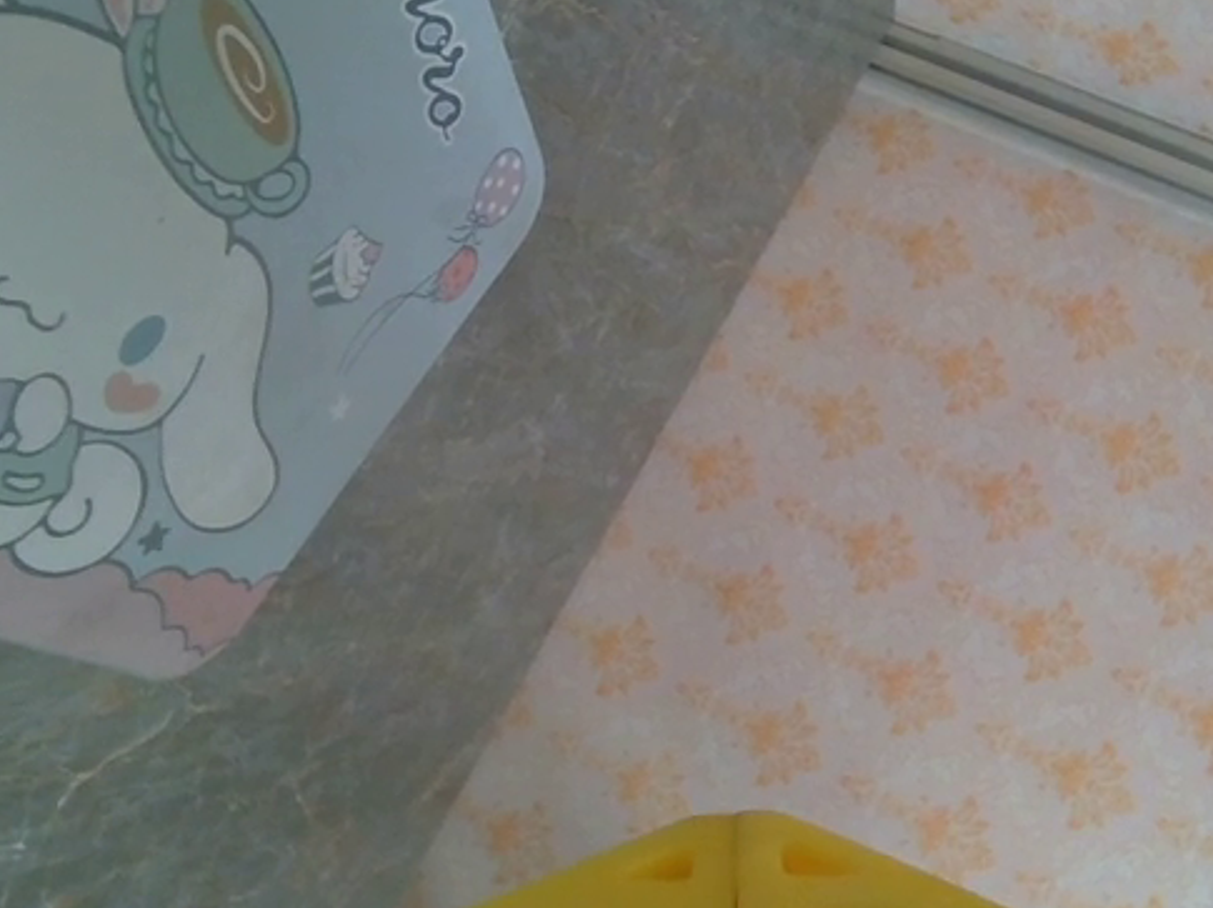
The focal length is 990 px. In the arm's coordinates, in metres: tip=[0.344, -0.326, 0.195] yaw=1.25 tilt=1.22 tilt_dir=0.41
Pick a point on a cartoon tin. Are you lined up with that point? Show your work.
Cartoon tin: at (158, 271)
Going straight down, the gripper lands: left of the picture
Error right in the picture ≈ 0.030 m
Error up in the picture ≈ -0.013 m
Picture right, in the arm's axes = (cos(yaw), sin(yaw)) = (cos(1.25), sin(1.25)) = (0.315, 0.949)
Picture up, in the arm's axes = (-sin(yaw), cos(yaw)) = (-0.949, 0.315)
Move = error right * picture right + error up * picture up = 0.030 * (0.315, 0.949) + (-0.013) * (-0.949, 0.315) = (0.022, 0.024) m
Target = tip + move = (0.344, -0.326) + (0.022, 0.024) = (0.366, -0.302) m
Distance to move = sqrt(0.022^2 + 0.024^2) = 0.033 m
Lined up (within 0.02 m)? 0.033 >= 0.02, so no
